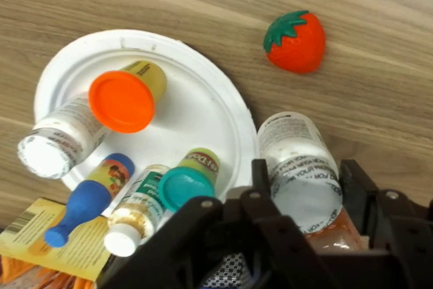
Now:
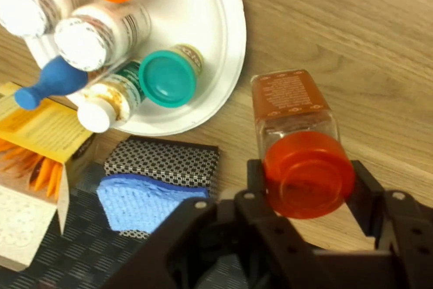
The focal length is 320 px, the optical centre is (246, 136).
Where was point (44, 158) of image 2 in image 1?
[76, 277]
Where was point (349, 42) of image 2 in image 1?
[361, 129]
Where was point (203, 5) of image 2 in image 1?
[213, 113]
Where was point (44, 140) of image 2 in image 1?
[75, 257]
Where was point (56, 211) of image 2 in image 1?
out of view
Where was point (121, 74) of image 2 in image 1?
[142, 190]
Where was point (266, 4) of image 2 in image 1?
[272, 105]
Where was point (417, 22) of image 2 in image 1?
[427, 103]
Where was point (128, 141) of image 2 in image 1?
hidden
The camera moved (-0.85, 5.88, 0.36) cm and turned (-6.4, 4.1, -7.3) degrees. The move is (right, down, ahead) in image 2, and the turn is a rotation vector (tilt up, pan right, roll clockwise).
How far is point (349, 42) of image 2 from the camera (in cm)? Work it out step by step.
In image 1: (361, 129)
Lens distortion: small
With the camera's turn undone = (361, 129) rotated by (6.4, -4.1, 7.3) degrees = (339, 107)
Disparity in y = 107 - 42 = 65 px
Pixels from centre = 107 - 136 = -29 px
Depth = (focal length × move down - pixels from centre × move ahead) / disparity = (320 × 5.88 - (-29) × 0.36) / 65 = (1881.6 - (-10.44)) / 65 = 1892.04 / 65 = 29.1 cm
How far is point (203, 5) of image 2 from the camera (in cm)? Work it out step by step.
In image 1: (213, 113)
Lens distortion: small
With the camera's turn undone = (213, 113) rotated by (6.4, -4.1, 7.3) degrees = (195, 71)
Disparity in y = 71 - 5 = 66 px
Pixels from centre = 71 - 136 = -65 px
Depth = (focal length × move down - pixels from centre × move ahead) / disparity = (320 × 5.88 - (-65) × 0.36) / 66 = (1881.6 - (-23.4)) / 66 = 1905 / 66 = 28.9 cm
